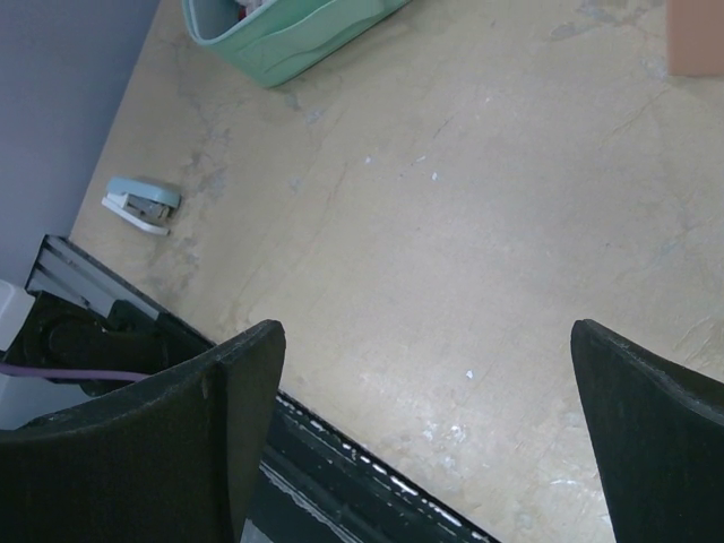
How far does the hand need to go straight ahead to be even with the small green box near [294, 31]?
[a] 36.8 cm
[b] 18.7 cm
a
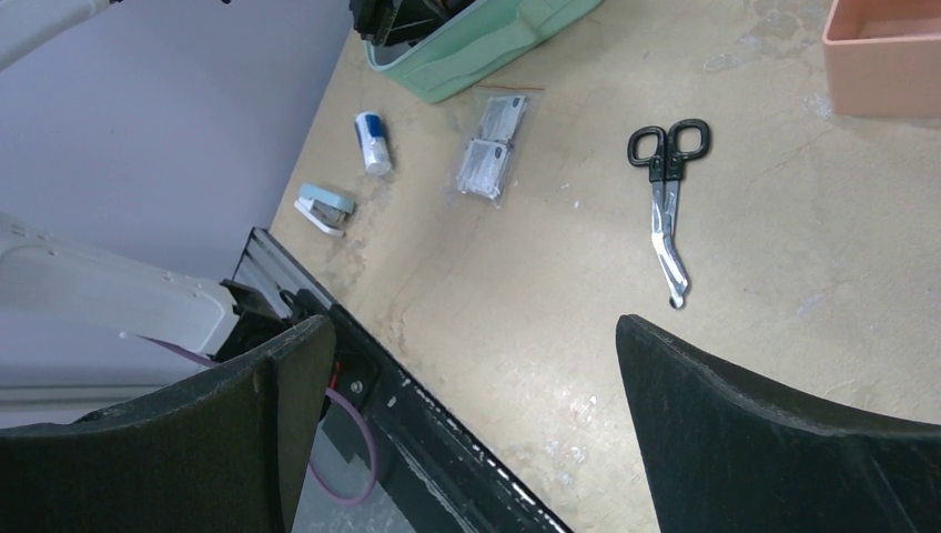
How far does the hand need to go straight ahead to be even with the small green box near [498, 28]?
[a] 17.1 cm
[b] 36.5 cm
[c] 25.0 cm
b
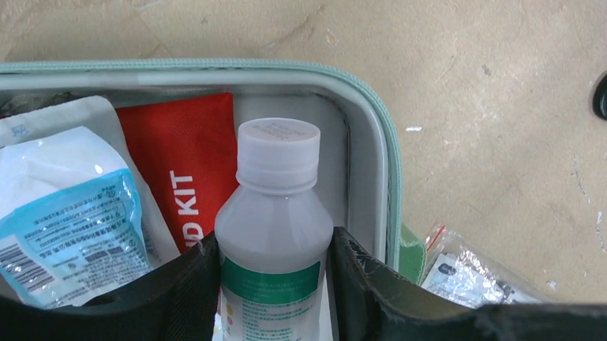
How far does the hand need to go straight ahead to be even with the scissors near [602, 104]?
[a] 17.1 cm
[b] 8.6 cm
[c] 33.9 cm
b
